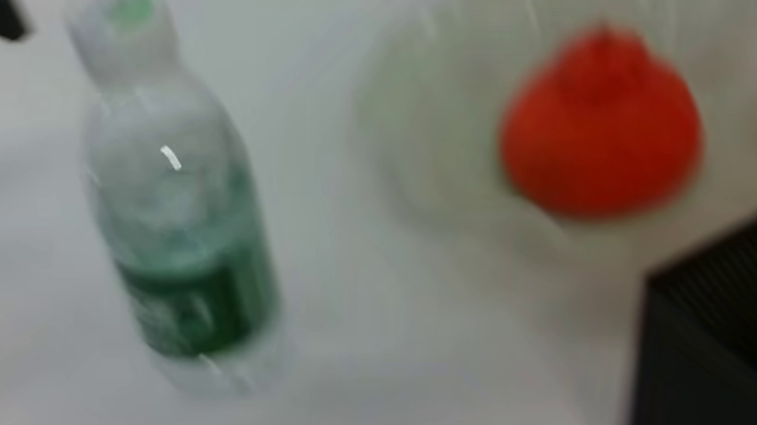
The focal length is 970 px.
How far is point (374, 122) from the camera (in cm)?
52.1
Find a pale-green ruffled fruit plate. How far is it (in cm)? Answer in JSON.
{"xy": [432, 106], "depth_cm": 50.2}
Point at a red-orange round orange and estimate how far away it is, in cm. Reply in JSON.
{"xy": [603, 125], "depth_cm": 40.5}
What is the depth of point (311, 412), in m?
0.380
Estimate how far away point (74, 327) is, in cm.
43.7
